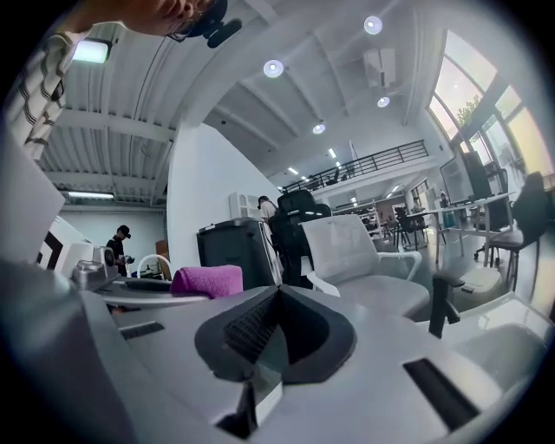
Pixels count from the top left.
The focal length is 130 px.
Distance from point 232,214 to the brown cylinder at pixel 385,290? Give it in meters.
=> Brown cylinder not found
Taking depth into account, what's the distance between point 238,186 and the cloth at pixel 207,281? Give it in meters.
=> 3.02
